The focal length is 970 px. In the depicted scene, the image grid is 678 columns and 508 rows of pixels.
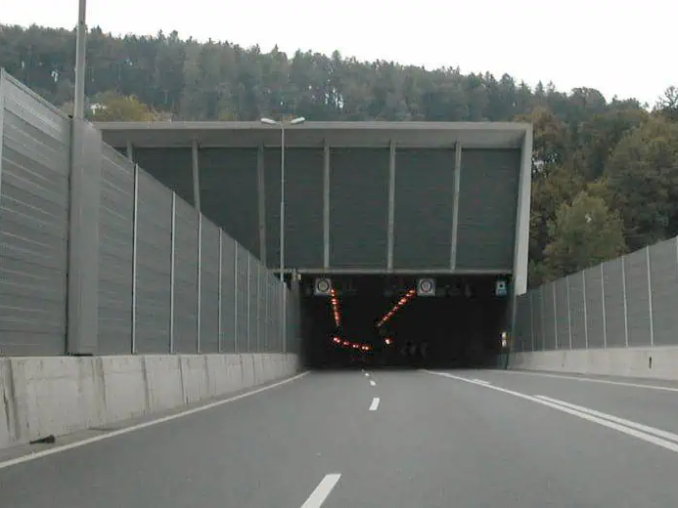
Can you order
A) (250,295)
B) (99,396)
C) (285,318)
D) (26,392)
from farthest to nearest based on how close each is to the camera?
(285,318) → (250,295) → (99,396) → (26,392)

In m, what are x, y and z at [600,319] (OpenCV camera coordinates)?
(9.39, 2.37, 34.82)

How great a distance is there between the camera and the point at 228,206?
48.8 m

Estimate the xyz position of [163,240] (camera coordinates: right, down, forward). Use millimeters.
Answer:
(-3432, -259, 18938)

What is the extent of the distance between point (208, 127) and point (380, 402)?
2994cm

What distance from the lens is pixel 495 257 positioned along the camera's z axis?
49.5m

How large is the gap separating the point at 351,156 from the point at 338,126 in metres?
2.14

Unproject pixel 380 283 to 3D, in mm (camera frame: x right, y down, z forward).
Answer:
(2587, 1879, 60919)

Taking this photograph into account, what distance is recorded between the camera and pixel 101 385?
13.5m

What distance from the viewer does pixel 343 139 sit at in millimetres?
46377

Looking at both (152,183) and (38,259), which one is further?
(152,183)

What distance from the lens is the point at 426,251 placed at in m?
49.4

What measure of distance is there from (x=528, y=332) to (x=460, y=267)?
4821 millimetres

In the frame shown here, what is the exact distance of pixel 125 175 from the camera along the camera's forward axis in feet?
54.1

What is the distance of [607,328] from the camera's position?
111 ft

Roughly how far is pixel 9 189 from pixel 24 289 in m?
1.31

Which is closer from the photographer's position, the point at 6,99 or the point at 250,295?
the point at 6,99

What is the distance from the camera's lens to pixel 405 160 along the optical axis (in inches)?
1853

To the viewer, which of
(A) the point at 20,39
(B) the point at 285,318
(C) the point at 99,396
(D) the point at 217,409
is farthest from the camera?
(A) the point at 20,39

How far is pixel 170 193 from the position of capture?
19.6 metres

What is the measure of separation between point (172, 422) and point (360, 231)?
3535 centimetres

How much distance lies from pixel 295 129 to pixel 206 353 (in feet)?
79.4

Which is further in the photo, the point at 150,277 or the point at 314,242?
the point at 314,242
